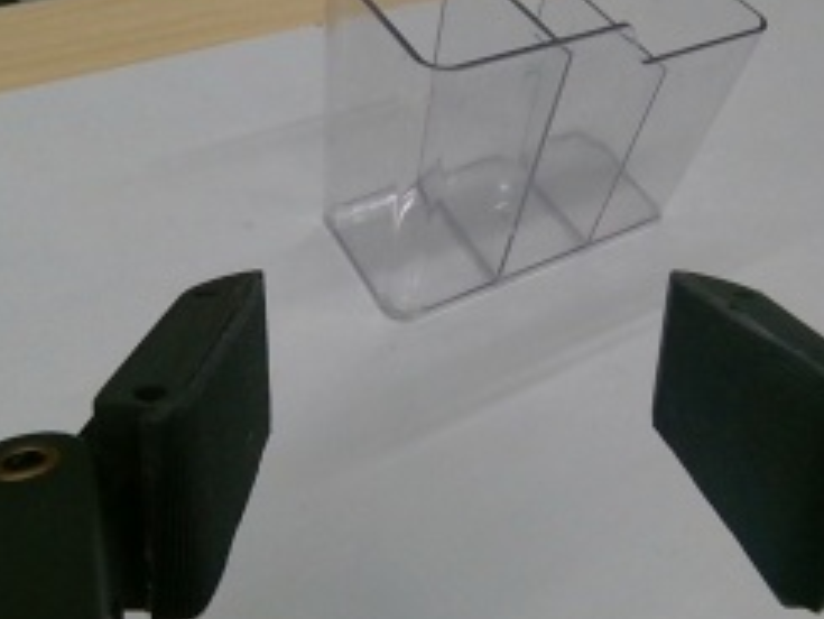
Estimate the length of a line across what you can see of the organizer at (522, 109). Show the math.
Real size: about 13.0 cm
Opposite edges: (327, 116), (711, 116)
Apparent size = 711 - 327 = 384 px
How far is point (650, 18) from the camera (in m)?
0.261
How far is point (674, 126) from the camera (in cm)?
24.4
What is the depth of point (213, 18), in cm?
37.8
